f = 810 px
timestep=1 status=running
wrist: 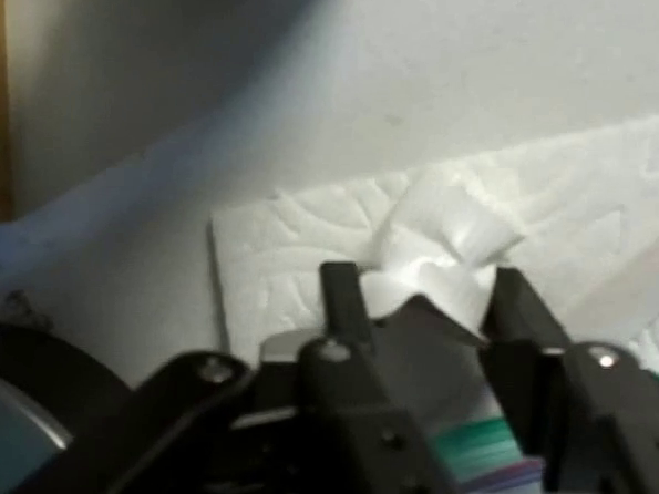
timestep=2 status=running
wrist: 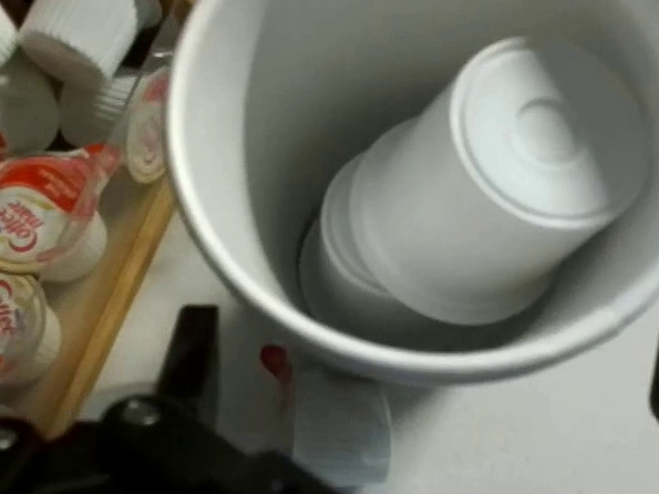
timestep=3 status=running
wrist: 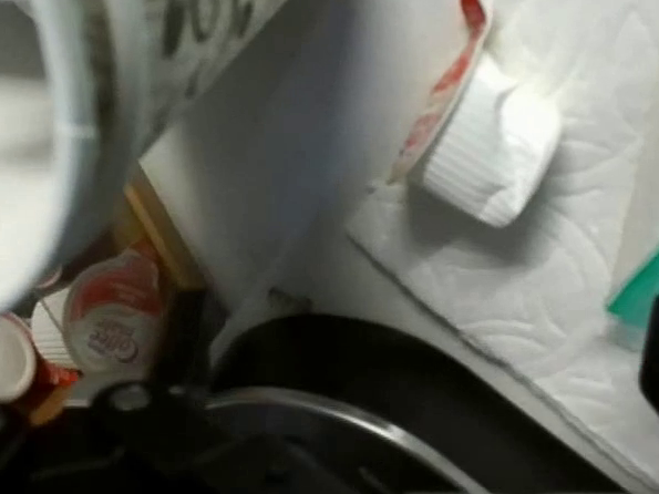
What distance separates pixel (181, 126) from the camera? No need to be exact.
0.23 m
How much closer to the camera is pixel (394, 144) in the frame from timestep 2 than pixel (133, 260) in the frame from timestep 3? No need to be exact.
0.07 m
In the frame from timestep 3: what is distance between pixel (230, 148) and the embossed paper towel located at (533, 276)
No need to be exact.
0.09 m
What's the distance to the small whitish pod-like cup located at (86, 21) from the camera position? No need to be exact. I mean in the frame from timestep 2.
0.22 m
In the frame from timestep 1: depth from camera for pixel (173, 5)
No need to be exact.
0.19 m
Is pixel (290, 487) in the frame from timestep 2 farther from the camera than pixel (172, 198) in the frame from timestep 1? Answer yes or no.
no
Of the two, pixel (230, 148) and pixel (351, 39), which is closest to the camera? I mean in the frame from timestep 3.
pixel (351, 39)
